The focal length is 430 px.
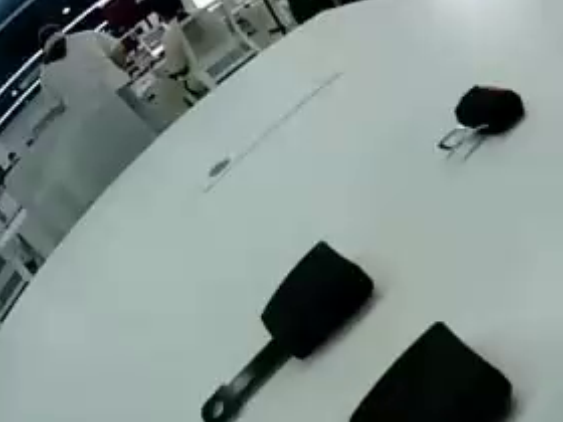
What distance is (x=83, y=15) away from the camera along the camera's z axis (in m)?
5.46

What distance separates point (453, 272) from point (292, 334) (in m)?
0.14

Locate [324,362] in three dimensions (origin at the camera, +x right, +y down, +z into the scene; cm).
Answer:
(2.9, 11.2, 30.2)

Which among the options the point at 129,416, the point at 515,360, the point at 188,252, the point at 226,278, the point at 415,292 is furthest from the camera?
the point at 188,252

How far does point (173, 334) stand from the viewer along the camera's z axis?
0.36 m

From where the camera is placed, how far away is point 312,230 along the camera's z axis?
0.46 metres

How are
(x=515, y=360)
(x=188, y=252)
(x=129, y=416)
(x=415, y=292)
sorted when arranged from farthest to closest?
(x=188, y=252)
(x=415, y=292)
(x=129, y=416)
(x=515, y=360)

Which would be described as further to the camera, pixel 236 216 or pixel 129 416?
pixel 236 216

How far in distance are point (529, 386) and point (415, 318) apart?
107 mm

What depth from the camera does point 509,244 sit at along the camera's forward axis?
0.32m

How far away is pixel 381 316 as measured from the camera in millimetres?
326

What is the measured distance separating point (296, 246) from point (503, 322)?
23.1 cm

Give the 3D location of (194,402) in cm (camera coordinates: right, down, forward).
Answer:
(-7.2, 13.9, 29.3)

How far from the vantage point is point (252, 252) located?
1.500ft

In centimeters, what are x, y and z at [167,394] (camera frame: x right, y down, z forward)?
(-9.5, 13.8, 30.4)

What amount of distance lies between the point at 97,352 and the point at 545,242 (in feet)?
1.36

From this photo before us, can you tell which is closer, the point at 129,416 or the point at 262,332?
the point at 129,416

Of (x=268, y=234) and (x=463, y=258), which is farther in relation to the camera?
(x=268, y=234)

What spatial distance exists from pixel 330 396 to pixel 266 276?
160 mm

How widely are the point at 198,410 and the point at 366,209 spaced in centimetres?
26.4

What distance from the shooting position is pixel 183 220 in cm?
56.0

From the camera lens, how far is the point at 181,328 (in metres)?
0.37

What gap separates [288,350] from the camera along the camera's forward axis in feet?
1.02
